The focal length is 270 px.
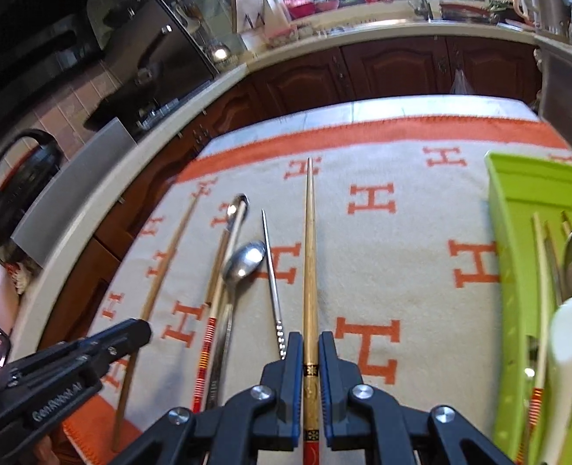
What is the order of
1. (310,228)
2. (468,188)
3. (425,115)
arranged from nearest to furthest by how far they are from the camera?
(310,228) → (468,188) → (425,115)

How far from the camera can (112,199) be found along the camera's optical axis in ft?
1.401

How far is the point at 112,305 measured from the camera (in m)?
0.313

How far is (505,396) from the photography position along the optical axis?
8.5 centimetres

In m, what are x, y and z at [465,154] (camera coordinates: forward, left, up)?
(0.245, -0.199, 0.097)

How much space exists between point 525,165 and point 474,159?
0.270ft

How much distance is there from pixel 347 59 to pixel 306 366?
0.954m

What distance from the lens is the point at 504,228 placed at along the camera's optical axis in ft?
0.442

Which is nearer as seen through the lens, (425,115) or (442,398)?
(442,398)

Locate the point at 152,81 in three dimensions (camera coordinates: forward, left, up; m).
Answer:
(0.646, 0.410, 0.472)

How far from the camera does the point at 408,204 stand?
0.226 meters

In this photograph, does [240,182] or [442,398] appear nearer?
[442,398]

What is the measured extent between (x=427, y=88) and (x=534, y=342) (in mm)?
930

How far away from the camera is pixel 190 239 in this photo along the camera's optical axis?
0.325 m

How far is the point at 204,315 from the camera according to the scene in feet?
0.759

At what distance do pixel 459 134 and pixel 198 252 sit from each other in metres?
0.355

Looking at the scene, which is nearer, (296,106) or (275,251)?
(275,251)

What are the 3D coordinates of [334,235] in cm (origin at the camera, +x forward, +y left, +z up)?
(23.5, -4.3, -0.2)

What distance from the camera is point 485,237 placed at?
0.562 feet

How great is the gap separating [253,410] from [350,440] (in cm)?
3.0

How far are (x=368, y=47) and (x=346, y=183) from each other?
2.461 ft

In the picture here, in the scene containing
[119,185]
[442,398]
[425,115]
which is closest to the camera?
[442,398]

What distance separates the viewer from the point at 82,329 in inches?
14.00
